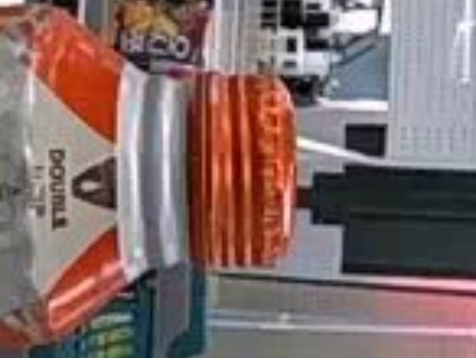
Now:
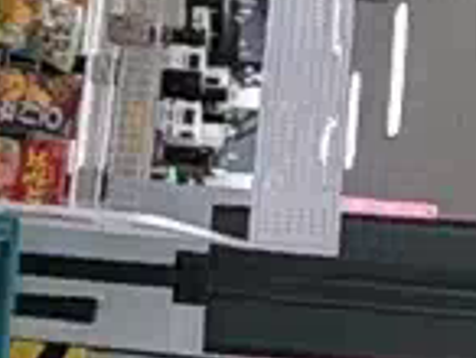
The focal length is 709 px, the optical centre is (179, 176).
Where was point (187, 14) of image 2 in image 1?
out of view
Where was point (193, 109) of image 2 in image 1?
[295, 37]
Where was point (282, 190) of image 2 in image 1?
[419, 105]
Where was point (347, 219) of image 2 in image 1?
out of view
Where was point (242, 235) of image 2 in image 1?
[379, 154]
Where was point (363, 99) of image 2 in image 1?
out of view
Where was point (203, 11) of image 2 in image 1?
out of view
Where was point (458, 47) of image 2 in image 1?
out of view
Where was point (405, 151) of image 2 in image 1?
out of view
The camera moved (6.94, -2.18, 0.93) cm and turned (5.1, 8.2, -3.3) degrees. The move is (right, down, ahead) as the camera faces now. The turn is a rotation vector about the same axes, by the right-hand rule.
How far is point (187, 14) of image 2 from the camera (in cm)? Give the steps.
In image 1: out of view, so can't triangulate
Depth ≈ 798.4 cm
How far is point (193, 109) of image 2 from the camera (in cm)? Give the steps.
In image 1: (295, 37)
Lens distortion: small
Without the rotation = (295, 37) rotated by (-5.1, -8.2, 3.3) degrees = (197, 107)
Shift in x = 197 − 193 = 4 px, too small to triangulate
Depth ≈ 722.9 cm
